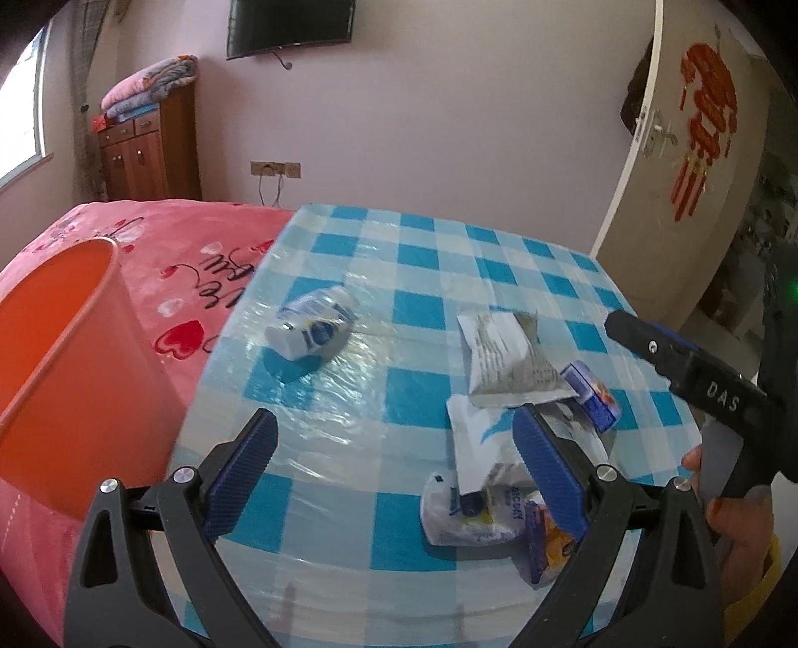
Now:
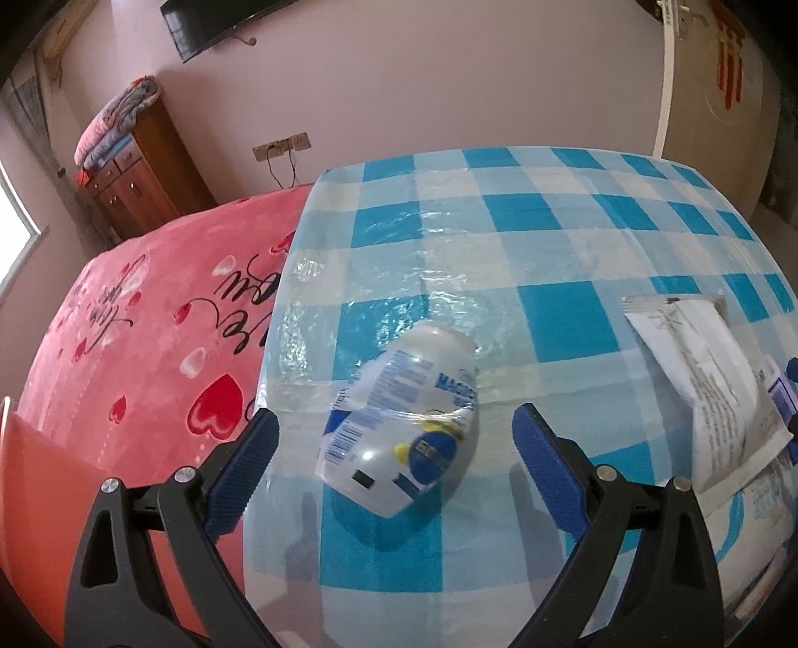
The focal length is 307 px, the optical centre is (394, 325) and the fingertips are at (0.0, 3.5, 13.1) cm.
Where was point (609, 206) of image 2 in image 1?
[483, 265]
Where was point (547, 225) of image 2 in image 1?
[430, 266]
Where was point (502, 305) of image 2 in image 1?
[382, 295]
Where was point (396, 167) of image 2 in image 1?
[355, 214]
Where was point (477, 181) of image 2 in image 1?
[400, 234]
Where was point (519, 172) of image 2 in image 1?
[432, 235]
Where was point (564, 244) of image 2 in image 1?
[435, 277]
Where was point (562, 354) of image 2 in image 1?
[407, 322]
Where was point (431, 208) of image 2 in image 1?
[364, 242]
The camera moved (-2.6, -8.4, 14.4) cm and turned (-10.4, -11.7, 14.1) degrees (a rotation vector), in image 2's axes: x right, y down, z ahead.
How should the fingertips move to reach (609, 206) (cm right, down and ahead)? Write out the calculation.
Match in image 1: (483, 265)
Lens distortion: too large to triangulate
Depth by eye ≈ 21.8 cm
Right of the camera ≈ 20.0 cm
Down from the camera ≈ -11.1 cm
From the fingertips = (right, down, depth) − fingertips = (20.0, -11.1, 21.8) − (0.0, 3.5, 13.1) = (20.0, -14.6, 8.7) cm
Between the fingers? no
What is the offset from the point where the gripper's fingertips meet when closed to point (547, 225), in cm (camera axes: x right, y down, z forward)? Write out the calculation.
Match in image 1: (430, 266)
Lens distortion: too large to triangulate
Depth by eye ≈ 21.3 cm
Right of the camera ≈ 12.2 cm
Down from the camera ≈ -8.0 cm
From the fingertips = (right, down, depth) − fingertips = (12.2, -8.0, 21.3) − (0.0, 3.5, 13.1) = (12.2, -11.5, 8.2) cm
Between the fingers? no
